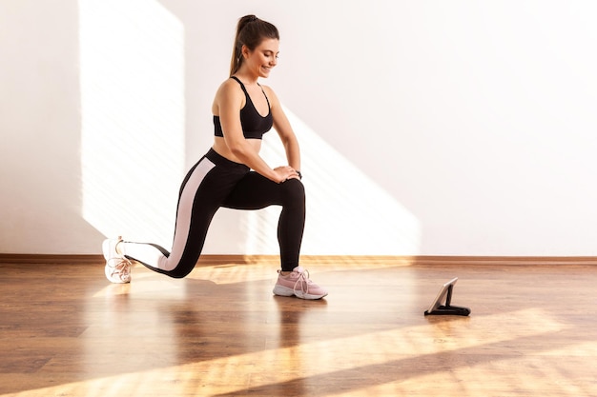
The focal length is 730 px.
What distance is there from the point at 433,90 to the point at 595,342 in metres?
1.78

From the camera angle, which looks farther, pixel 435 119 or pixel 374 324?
pixel 435 119

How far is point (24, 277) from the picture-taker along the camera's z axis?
11.4ft

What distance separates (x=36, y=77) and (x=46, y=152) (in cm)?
40

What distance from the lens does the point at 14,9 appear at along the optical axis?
3.76 metres

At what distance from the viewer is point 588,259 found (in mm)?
3852

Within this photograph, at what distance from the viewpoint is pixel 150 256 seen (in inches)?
125

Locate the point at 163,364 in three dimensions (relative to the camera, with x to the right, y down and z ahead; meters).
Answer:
(-0.40, 0.49, 2.14)

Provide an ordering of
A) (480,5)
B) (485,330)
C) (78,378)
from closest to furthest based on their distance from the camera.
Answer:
(78,378) < (485,330) < (480,5)

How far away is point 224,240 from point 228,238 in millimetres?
23

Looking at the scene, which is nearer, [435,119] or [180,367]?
[180,367]

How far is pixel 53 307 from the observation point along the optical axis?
2.84 m

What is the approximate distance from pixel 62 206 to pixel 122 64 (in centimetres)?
82

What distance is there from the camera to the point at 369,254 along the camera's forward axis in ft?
12.7

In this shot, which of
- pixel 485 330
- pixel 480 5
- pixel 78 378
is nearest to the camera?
pixel 78 378

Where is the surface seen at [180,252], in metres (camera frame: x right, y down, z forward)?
(-0.49, 0.23, 3.04)

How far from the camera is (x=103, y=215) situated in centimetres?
386

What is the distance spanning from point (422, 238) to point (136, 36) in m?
1.84

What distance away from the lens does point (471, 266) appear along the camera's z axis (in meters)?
3.81

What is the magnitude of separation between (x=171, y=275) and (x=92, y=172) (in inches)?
39.2

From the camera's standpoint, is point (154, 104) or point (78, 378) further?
point (154, 104)

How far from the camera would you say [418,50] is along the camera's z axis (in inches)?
149

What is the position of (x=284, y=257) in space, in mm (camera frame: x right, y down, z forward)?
(-58, 250, 3064)
